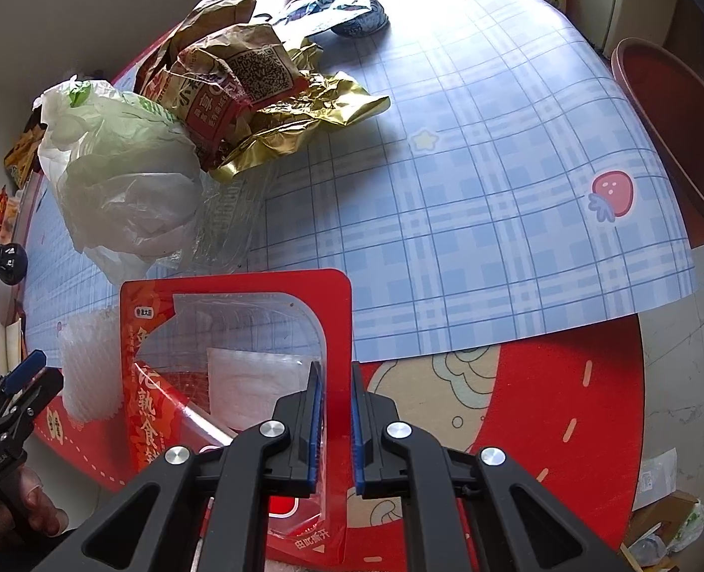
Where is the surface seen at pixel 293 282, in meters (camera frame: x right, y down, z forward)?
(-0.022, -0.001, 0.115)

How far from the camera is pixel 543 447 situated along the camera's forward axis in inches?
4.62

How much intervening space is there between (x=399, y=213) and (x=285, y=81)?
113mm

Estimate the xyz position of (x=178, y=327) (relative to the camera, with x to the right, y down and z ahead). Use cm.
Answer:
(-8.2, 1.9, 12.8)

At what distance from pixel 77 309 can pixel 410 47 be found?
0.442 metres

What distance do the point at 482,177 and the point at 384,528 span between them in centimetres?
20.1

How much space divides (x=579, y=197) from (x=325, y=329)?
0.144m

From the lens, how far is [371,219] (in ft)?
0.538

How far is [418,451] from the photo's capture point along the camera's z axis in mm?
67

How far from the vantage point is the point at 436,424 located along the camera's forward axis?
0.137m

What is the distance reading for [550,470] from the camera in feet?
0.371

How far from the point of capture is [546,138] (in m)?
0.128

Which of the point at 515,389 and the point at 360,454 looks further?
the point at 515,389

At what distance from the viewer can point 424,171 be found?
15.9 centimetres

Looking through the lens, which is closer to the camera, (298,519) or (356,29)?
(298,519)

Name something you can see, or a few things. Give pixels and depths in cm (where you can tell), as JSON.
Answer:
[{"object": "blue-and-white bowl", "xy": [359, 18]}, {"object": "printed code", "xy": [270, 73], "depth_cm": 15.3}, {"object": "gold foil wrapper", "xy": [295, 123], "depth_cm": 15.6}]

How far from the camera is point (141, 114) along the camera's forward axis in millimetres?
117

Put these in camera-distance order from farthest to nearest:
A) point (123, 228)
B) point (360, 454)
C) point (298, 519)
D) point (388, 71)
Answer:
point (388, 71) → point (123, 228) → point (298, 519) → point (360, 454)
